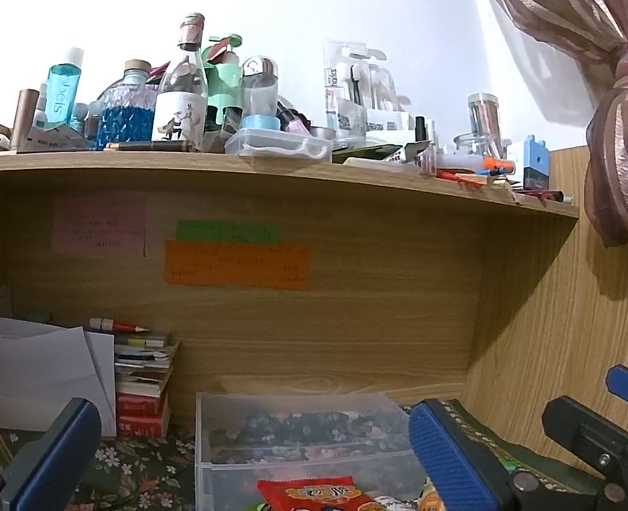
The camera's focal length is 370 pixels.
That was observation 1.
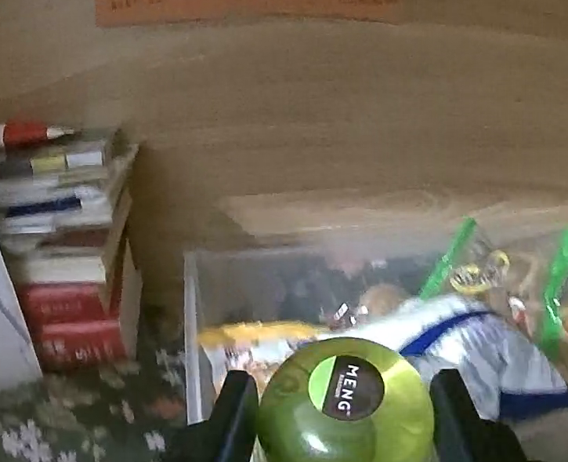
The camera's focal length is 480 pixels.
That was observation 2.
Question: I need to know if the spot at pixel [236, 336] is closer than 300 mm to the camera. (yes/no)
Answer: Yes.

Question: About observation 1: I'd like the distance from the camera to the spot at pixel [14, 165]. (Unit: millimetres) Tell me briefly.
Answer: About 243 mm.

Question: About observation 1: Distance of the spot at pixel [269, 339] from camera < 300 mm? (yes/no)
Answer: No.

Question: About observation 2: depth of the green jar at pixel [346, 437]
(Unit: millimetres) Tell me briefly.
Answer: Roughly 92 mm from the viewpoint.

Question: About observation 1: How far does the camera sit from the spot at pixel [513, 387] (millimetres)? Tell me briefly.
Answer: It's roughly 492 mm from the lens.

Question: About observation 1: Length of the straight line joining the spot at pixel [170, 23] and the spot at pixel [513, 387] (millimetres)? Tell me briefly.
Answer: I get 774 mm.

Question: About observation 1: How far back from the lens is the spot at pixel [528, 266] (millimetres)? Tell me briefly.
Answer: Roughly 495 mm.

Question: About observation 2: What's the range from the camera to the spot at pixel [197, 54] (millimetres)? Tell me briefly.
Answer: Approximately 304 mm.

